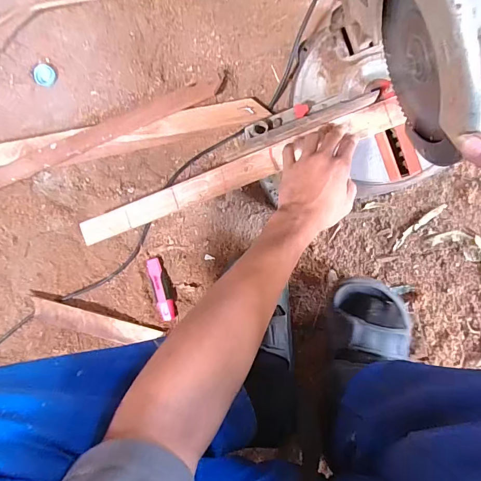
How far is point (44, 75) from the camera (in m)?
0.581
